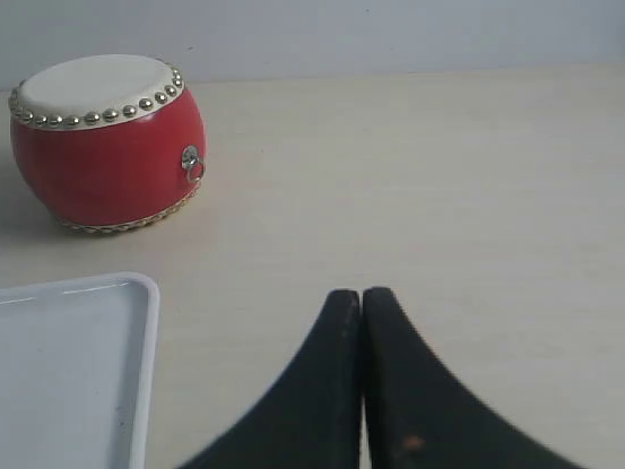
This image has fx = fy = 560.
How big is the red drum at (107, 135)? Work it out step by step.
Real size: about 14.2 cm
Endpoints: (87, 57), (131, 227)
Apparent size = sqrt((131 - 87)^2 + (227 - 57)^2) = 176 px
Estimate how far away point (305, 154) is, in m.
0.53
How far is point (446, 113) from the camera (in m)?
0.60
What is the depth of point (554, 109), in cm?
60.6
